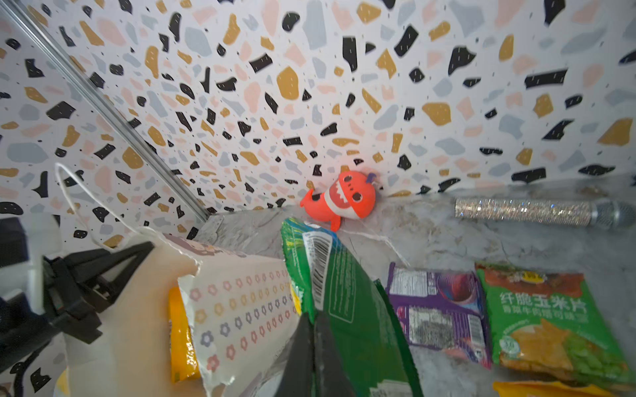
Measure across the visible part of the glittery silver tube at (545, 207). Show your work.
True span ≈ 4.0 cm
Opposite edges: (545, 199), (545, 223)
Span in pixels = 223 − 199 = 24 px
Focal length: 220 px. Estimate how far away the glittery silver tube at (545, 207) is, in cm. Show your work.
Distance = focal length × true span / span in pixels = 220 × 4.0 / 24 = 36.7 cm
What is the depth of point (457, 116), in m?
0.450
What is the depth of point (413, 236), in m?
0.491
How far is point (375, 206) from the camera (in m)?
0.593
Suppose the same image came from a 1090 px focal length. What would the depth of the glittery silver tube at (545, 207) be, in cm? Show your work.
Distance = focal length × true span / span in pixels = 1090 × 4.0 / 24 = 181.7 cm
